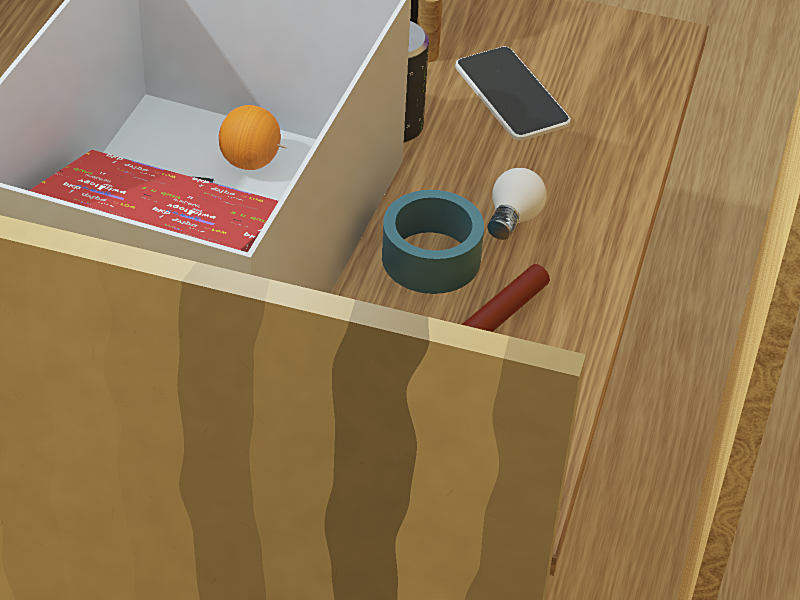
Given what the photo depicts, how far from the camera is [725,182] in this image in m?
2.813

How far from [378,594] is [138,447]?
0.214 m

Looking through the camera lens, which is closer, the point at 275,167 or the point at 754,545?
the point at 275,167

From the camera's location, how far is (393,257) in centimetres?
175.9

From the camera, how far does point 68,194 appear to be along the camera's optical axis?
66.76 inches

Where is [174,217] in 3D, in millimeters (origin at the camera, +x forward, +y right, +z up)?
(1687, -211, 77)

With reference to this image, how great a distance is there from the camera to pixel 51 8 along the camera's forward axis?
6.780 ft

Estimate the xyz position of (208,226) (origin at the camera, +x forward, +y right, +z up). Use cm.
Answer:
(168.1, -17.9, 6.9)

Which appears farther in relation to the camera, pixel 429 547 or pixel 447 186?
pixel 447 186

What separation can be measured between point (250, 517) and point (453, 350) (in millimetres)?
272

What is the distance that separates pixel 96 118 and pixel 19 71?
20.3 centimetres

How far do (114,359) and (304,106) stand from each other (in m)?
0.688

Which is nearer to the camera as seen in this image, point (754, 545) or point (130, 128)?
point (130, 128)

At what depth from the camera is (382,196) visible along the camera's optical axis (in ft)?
6.104

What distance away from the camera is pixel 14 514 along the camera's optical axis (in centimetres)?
143.0

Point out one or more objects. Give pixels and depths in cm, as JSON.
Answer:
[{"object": "phone", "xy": [512, 93], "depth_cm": 197.8}]

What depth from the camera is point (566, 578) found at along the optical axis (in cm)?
227.2

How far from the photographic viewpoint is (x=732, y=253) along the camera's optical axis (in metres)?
2.701
